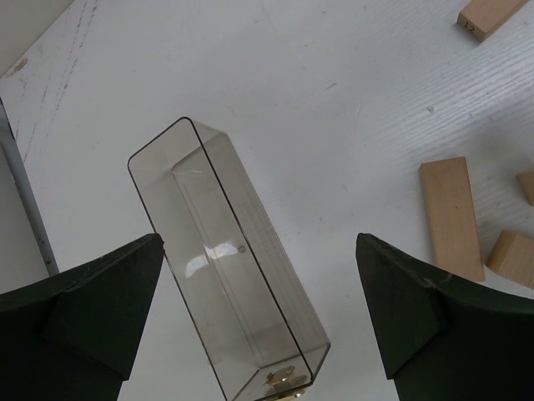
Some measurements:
fingertips to the small block @ (x=511, y=258) = 6.8in.
fingertips to the plank @ (x=450, y=217) = 6.3in.
